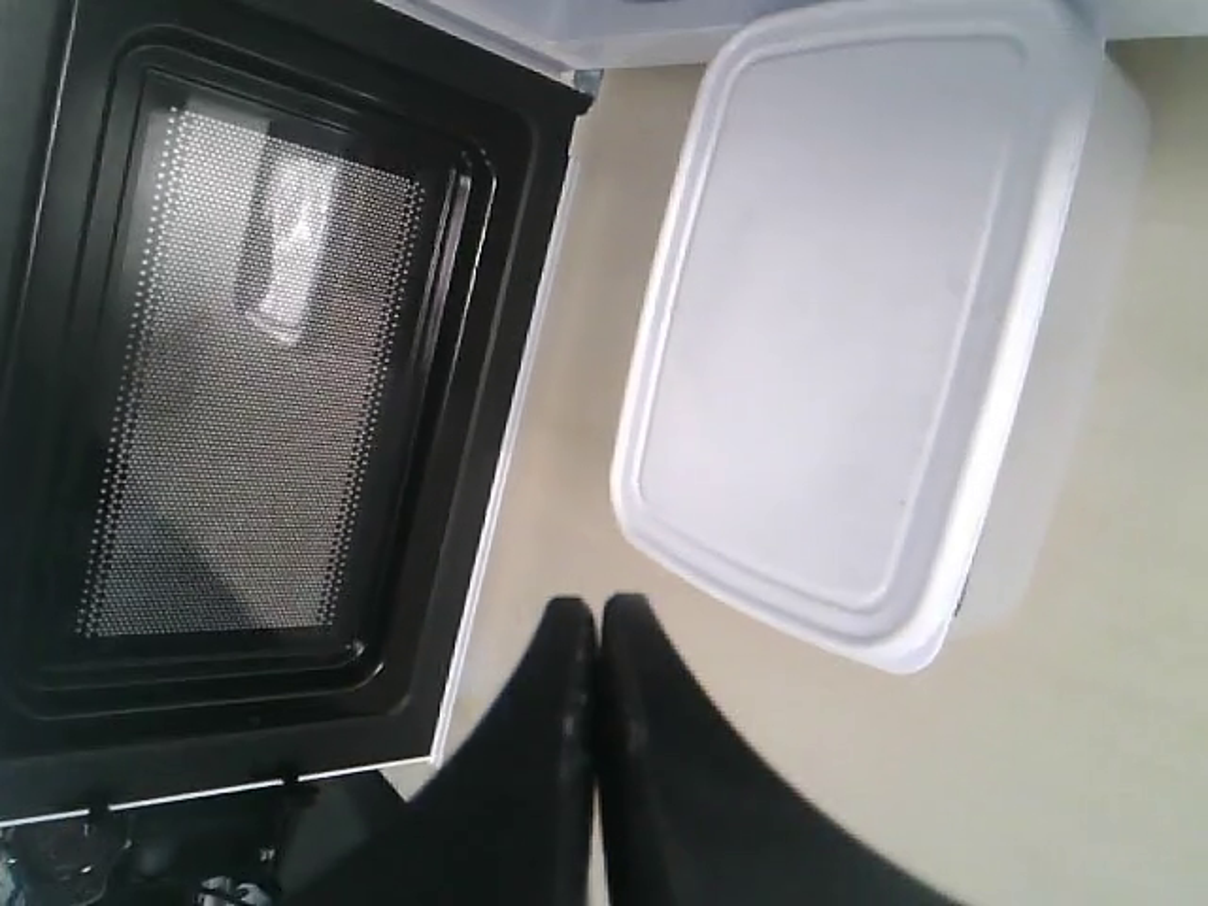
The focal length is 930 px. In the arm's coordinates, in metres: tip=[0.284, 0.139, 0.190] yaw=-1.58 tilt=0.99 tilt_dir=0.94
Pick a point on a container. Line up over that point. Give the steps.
Container: at (850, 321)
Spot straight below the gripper: (1185, 619)
Gap right in the image ~ -0.061 m
Gap up in the image ~ 0.081 m
Image right, in the arm's axes = (cos(yaw), sin(yaw)) = (cos(-1.58), sin(-1.58)) = (-0.009, -1.000)
Image up, in the arm's axes = (-sin(yaw), cos(yaw)) = (1.000, -0.009)
Move = gap right * image right + gap up * image up = -0.061 * (-0.009, -1.000) + 0.081 * (1.000, -0.009) = (0.082, 0.060) m
New position = tip + move = (0.284, 0.139) + (0.082, 0.060) = (0.366, 0.199) m
Length of the move = sqrt(0.082**2 + 0.060**2) = 0.102 m
Lined up already (within 0.02 m)? 0.102 >= 0.02, so no
